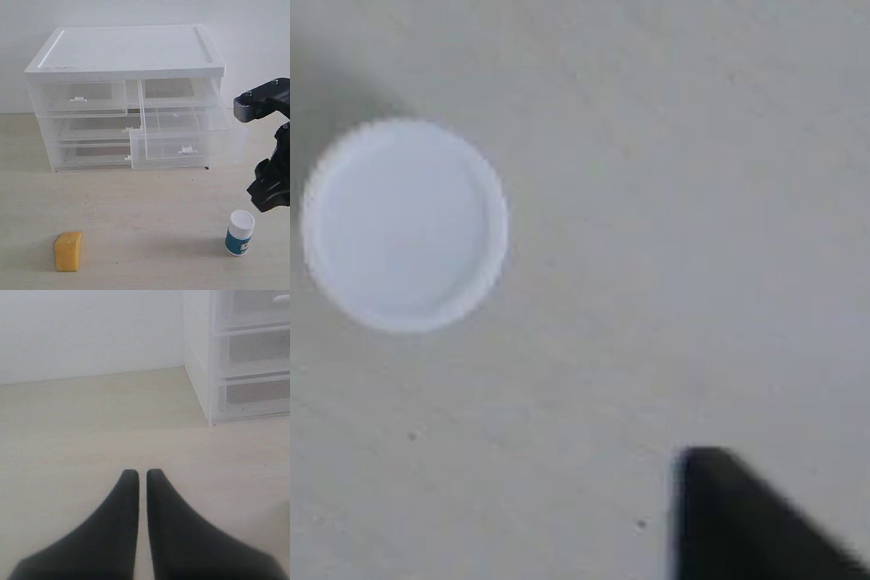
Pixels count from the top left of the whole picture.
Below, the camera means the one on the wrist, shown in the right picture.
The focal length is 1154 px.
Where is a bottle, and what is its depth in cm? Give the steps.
Position in the image: (404, 224)
Endpoints: (404, 118), (404, 332)
Size in the image = 332 − 118 = 214 px
Actual size ≈ 3.7 cm
Depth = focal length × actual size / size in the image = 1154 × 3.7 / 214 = 20.0 cm
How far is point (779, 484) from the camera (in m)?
0.269
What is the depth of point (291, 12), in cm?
26.4
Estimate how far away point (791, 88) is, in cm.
26.6
